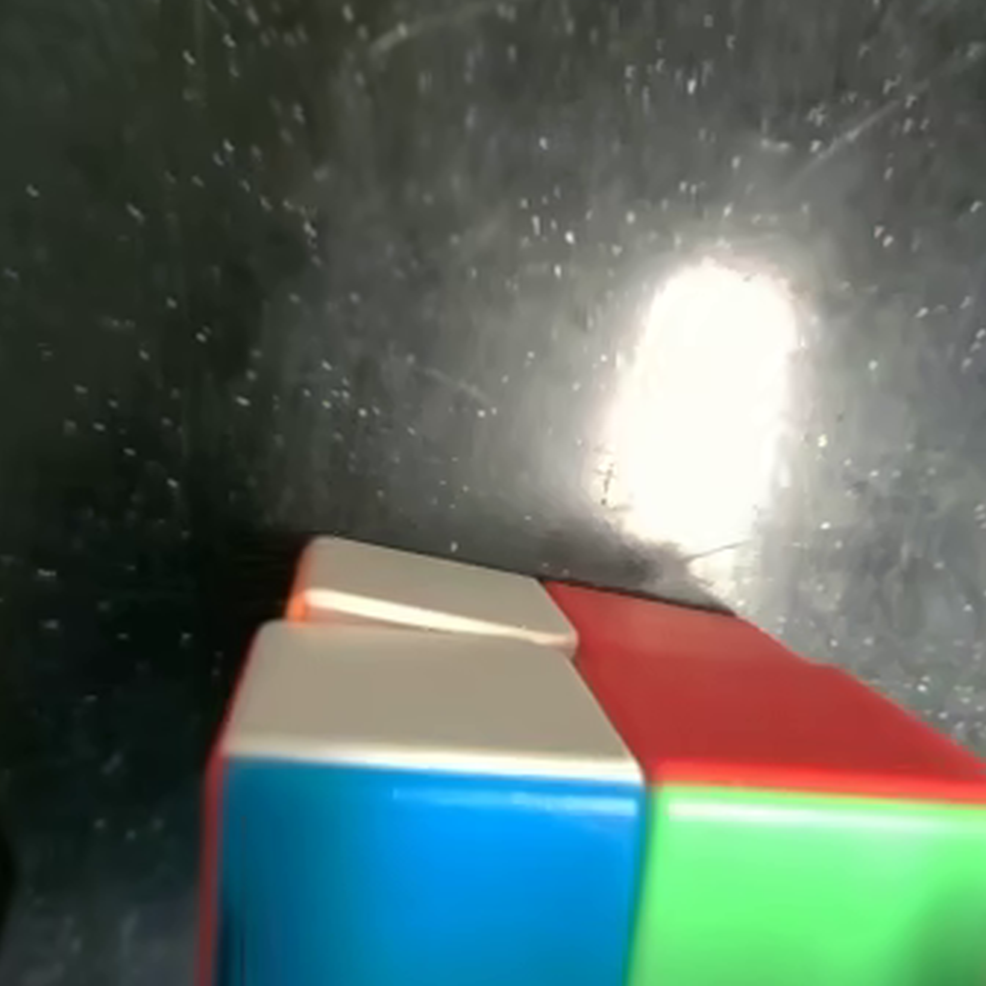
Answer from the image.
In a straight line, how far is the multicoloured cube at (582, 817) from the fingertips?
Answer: 2 inches
